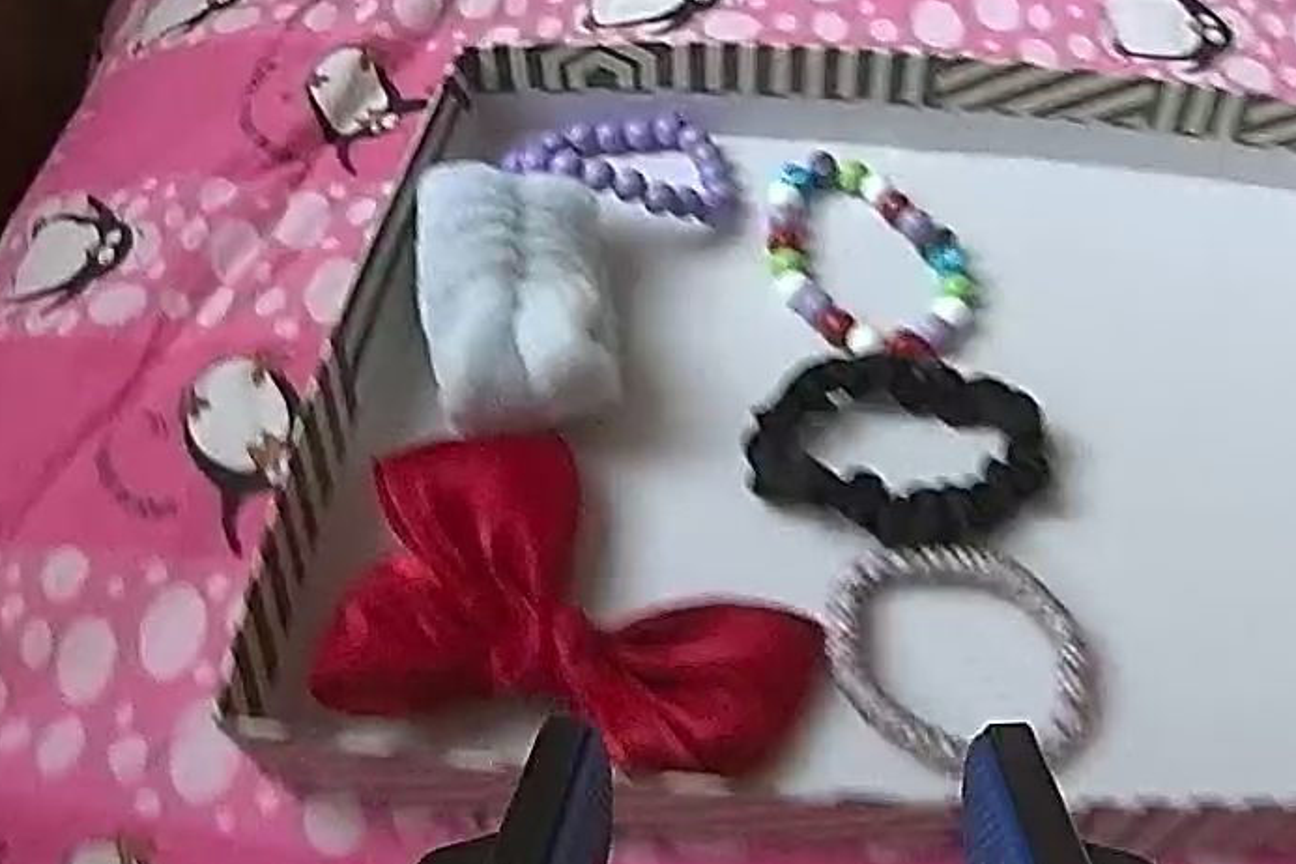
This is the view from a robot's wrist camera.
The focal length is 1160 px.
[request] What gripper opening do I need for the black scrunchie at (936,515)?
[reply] The span of the black scrunchie at (936,515) from edge to edge is 2.7 inches.
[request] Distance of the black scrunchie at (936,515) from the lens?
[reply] As far as I can tell, the black scrunchie at (936,515) is 10.4 inches from the camera.
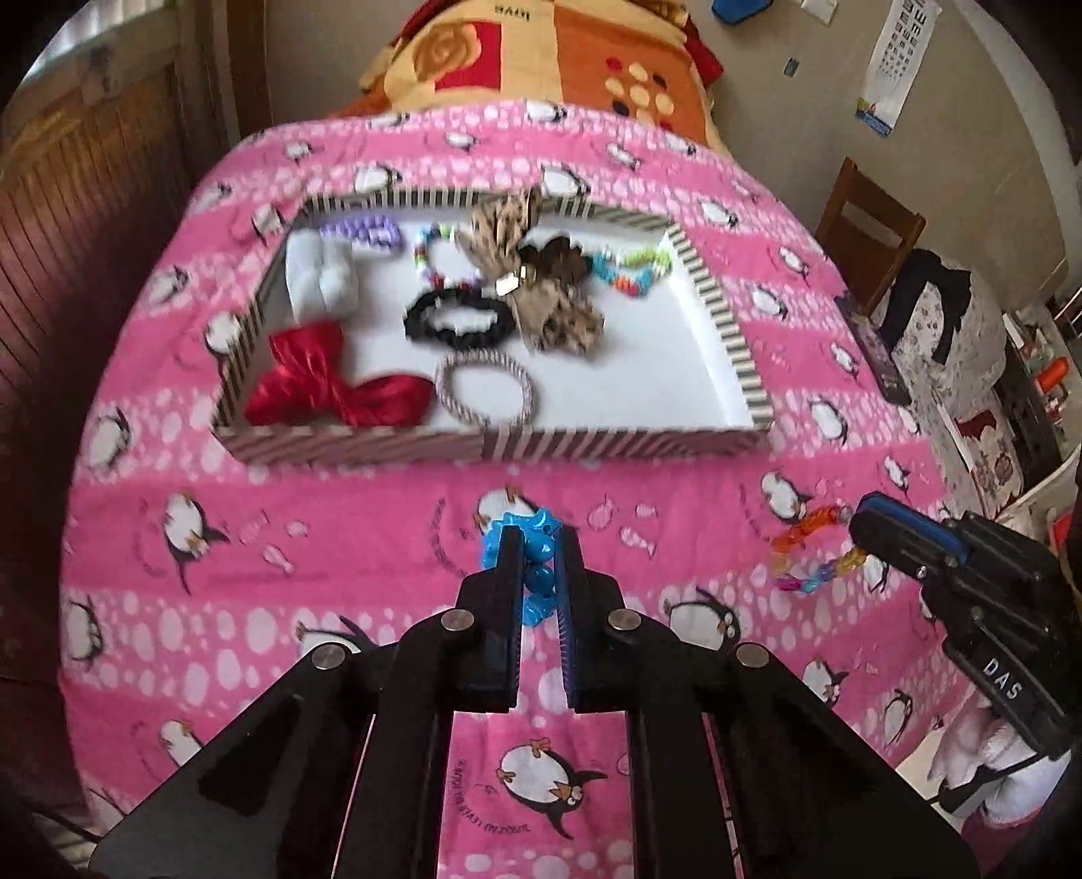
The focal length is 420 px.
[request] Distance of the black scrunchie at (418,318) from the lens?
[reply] As far as I can tell, the black scrunchie at (418,318) is 10.0 inches from the camera.
